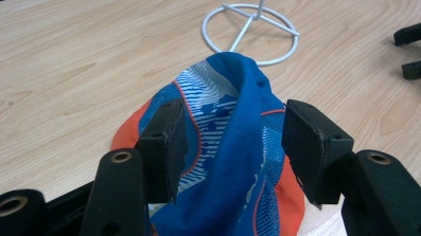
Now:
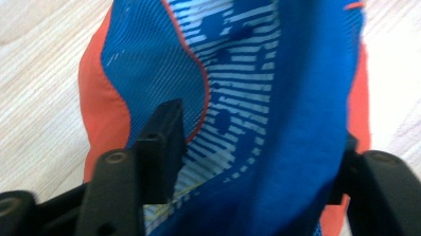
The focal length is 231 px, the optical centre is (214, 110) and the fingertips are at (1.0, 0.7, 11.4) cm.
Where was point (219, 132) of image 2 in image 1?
[204, 170]
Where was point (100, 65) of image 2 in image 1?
[137, 125]
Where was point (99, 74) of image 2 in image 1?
[134, 131]
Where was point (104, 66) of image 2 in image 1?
[139, 127]
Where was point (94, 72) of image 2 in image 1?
[131, 129]
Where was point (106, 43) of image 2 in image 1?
[144, 115]
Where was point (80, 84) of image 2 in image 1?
[116, 138]
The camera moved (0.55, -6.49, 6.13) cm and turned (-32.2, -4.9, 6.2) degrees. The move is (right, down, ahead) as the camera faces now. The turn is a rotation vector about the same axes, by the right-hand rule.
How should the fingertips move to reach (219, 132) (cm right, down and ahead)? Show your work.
Match in image 1: (204, 170)
Lens distortion: small
With the camera's turn undone = (204, 170) rotated by (32.2, 4.9, -6.2) degrees = (224, 36)
Disparity in y = 36 - 132 = -96 px
Pixels from centre = 36 - 110 = -74 px
Depth = (focal length × move down - pixels from centre × move ahead) / disparity = (231 × (-6.49) - (-74) × 6.13) / (-96) = (-1499.19 - (-453.62)) / (-96) = -1045.57 / (-96) = 10.9 cm
Right of the camera = (x - centre x) × depth / focal length = (219 - 214) × 10.9 / 231 = 0.2 cm
Down from the camera = (y - centre y) × depth / focal length = (132 - 110) × 10.9 / 231 = 1.0 cm
Offset = (right, down, depth) - fingertips = (0.2, 1.0, 10.9) - (1.0, 0.7, 11.4) = (-0.8, 0.3, -0.5) cm
Between the fingers? yes
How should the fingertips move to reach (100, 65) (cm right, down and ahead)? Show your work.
Match in image 1: (137, 125)
Lens distortion: small
With the camera's turn undone = (137, 125) rotated by (32.2, 4.9, -6.2) degrees = (146, -5)
Disparity in y = -5 - 65 = -70 px
Pixels from centre = -5 - 110 = -115 px
Depth = (focal length × move down - pixels from centre × move ahead) / disparity = (231 × (-6.49) - (-115) × 6.13) / (-70) = (-1499.19 - (-704.95)) / (-70) = -794.24 / (-70) = 11.3 cm
Right of the camera = (x - centre x) × depth / focal length = (100 - 214) × 11.3 / 231 = -5.6 cm
Down from the camera = (y - centre y) × depth / focal length = (65 - 110) × 11.3 / 231 = -2.2 cm
Offset = (right, down, depth) - fingertips = (-5.6, -2.2, 11.3) - (1.0, 0.7, 11.4) = (-6.6, -2.9, -0.1) cm
Between the fingers? no
